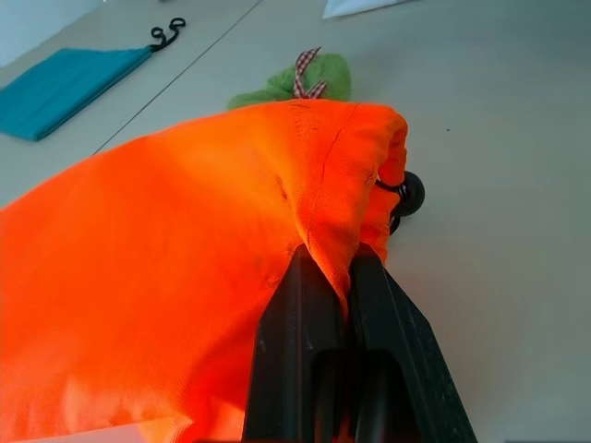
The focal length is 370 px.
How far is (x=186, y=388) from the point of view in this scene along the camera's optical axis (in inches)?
3.25

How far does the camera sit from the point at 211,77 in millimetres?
304

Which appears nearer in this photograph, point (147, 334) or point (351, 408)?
point (351, 408)

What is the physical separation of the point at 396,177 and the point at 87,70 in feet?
1.356

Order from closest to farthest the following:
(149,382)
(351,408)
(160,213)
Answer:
(351,408) < (149,382) < (160,213)

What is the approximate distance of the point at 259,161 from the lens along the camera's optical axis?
4.51 inches

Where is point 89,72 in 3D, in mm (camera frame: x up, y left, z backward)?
(165, 222, -390)

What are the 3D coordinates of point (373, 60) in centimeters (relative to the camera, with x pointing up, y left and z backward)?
(11.0, -5.3, -24.1)

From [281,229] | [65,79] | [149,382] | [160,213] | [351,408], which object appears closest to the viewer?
[351,408]

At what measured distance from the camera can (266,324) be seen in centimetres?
6.6

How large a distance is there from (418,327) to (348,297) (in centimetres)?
1.4

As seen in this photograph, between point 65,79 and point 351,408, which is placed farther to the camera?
point 65,79

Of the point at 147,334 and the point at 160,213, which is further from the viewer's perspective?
the point at 160,213

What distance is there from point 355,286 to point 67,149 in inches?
11.92

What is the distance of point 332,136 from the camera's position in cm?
10.0

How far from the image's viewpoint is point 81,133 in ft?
0.997

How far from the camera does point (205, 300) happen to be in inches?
4.04

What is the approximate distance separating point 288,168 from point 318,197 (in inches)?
0.66

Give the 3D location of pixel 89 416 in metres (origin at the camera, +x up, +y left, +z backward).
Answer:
(-0.051, 0.054, -0.095)

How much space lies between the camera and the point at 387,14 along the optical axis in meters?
0.286

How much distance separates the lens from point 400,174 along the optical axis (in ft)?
0.381

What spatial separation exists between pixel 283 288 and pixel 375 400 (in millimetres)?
26

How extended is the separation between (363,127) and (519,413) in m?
0.088
